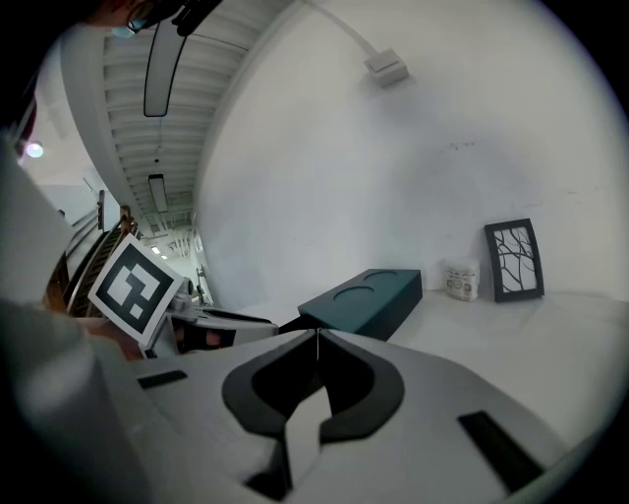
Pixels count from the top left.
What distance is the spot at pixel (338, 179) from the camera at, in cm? 39.8 cm, roughly.
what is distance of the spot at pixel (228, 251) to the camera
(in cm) Somewhere near 116.3 cm.
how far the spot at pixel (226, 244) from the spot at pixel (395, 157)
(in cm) Roughly 130.2 cm in a straight line.
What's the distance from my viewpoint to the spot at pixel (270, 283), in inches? About 31.2 in from the camera.
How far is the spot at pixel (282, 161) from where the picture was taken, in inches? About 20.5 in from the camera.
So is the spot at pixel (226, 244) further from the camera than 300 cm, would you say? no
